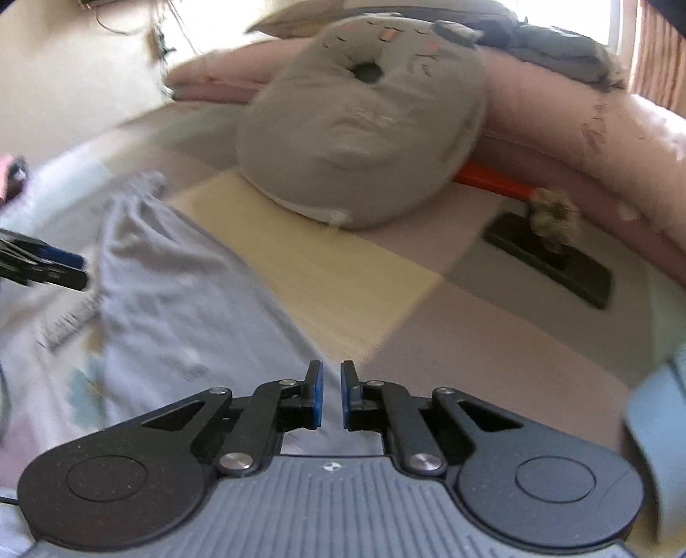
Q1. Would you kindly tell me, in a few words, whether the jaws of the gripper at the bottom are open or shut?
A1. Slightly open

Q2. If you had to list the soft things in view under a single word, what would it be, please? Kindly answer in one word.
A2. Bedding

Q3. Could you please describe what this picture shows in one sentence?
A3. A black and grey gripper faces a patchwork-patterned sheet with a crumpled grey cloth, a round grey cushion with a face on it, a dark flat slab and some pink padded bedding.

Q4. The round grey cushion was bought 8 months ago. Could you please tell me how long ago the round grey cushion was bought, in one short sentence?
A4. It was bought 8 months ago.

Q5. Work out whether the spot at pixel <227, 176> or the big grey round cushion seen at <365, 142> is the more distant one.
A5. The spot at pixel <227, 176>

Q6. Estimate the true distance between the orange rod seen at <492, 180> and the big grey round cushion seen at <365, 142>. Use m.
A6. 0.209 metres

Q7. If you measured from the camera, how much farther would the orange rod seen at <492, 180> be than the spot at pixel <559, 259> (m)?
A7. 0.107 metres

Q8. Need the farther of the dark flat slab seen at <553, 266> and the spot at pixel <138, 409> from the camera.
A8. The dark flat slab seen at <553, 266>

